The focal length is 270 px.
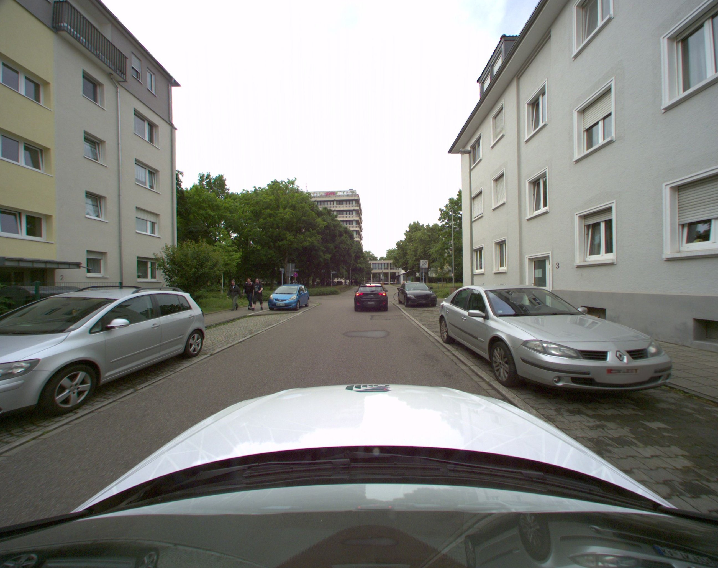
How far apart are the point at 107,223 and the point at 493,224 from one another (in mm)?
19354

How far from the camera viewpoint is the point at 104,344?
3992 mm

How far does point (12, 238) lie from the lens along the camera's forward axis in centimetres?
987

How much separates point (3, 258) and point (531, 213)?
18867mm

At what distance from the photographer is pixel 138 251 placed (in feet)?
50.0

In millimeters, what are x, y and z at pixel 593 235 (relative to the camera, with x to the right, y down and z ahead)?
(6852, -1392, 8036)

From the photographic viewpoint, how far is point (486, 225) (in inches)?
559

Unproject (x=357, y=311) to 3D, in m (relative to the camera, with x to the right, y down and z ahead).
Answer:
(-0.36, 1.50, 14.26)

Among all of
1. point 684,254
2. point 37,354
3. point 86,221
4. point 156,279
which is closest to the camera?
point 37,354

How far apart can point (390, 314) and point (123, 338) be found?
32.1ft

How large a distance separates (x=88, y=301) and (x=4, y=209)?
989cm

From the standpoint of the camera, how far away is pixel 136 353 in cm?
459

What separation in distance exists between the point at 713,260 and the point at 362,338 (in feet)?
23.1

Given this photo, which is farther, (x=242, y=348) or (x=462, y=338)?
(x=242, y=348)

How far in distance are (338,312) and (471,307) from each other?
9285 millimetres

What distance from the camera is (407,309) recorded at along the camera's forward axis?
1455 cm

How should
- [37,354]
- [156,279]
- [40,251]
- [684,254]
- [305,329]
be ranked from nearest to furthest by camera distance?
[37,354], [684,254], [305,329], [40,251], [156,279]

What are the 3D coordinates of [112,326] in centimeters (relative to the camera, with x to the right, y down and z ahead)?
(-395, 68, 423)

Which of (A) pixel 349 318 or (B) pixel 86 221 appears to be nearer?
(A) pixel 349 318

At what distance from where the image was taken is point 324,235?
36.4 metres

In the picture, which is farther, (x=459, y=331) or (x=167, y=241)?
(x=167, y=241)

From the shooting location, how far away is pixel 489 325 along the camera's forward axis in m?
4.28

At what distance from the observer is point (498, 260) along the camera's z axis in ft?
43.7
